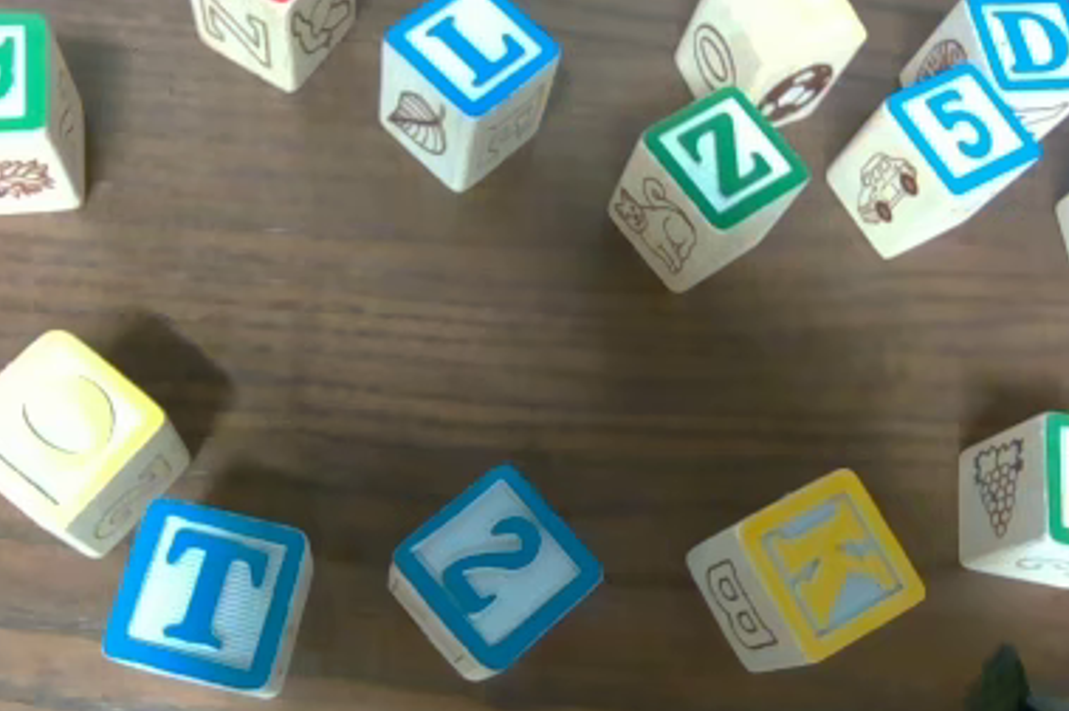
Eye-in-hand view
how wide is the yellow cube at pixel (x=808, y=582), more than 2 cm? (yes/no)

Yes.

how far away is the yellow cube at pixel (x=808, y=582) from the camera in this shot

17.7 cm.

